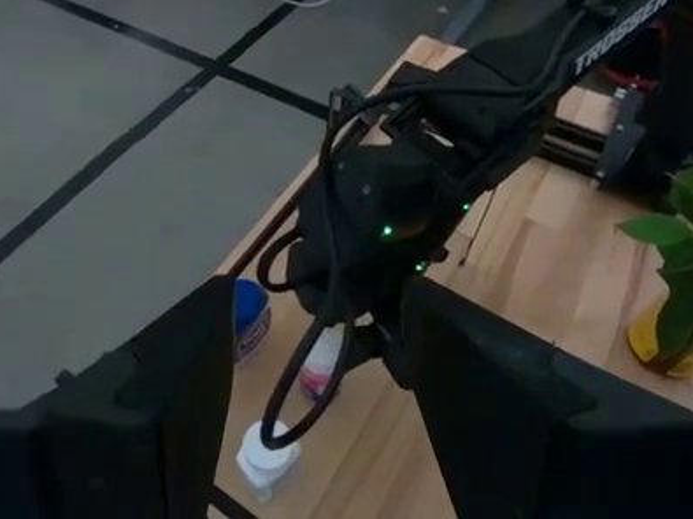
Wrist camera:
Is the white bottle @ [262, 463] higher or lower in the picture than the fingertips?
lower
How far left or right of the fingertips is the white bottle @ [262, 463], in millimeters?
left by 21 mm
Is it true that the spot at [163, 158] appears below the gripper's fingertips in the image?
no
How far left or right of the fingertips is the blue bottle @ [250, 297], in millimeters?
left by 35 mm
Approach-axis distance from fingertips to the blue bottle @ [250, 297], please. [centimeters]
approx. 36.4 cm
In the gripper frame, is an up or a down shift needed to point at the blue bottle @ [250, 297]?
down
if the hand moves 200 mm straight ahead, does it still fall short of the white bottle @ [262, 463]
yes
